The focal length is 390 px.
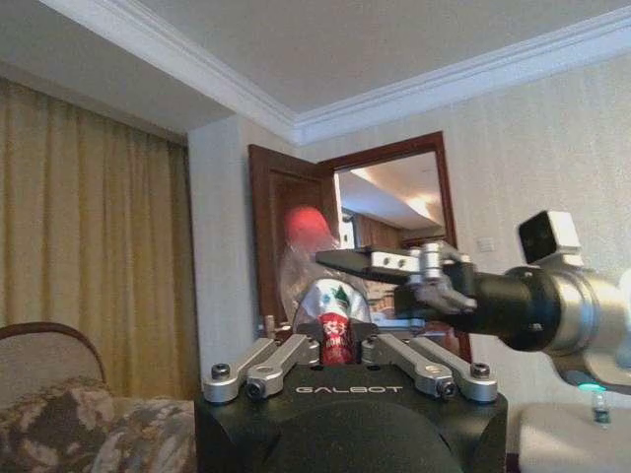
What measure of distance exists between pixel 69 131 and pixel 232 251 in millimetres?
1204

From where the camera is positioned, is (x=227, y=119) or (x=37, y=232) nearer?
(x=37, y=232)

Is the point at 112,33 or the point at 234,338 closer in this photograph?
the point at 112,33

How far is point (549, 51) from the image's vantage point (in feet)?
7.49

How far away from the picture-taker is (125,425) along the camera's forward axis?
1366mm

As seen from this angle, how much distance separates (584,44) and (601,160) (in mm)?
681

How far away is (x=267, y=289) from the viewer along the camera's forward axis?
2.21 m

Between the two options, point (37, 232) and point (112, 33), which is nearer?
point (112, 33)

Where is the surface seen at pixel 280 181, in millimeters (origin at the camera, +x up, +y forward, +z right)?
(377, 2451, -233)

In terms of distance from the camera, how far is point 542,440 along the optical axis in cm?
161.7

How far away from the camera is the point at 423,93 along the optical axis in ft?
8.63

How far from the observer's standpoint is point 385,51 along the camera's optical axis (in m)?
2.32

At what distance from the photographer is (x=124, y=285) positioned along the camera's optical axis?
2.46m

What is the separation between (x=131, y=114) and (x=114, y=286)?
106.5cm

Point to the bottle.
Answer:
[325, 297]

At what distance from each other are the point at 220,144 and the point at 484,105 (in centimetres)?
169.1

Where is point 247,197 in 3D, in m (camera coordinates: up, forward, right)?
(0.268, 2.364, -0.422)

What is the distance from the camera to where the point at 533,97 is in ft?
7.58
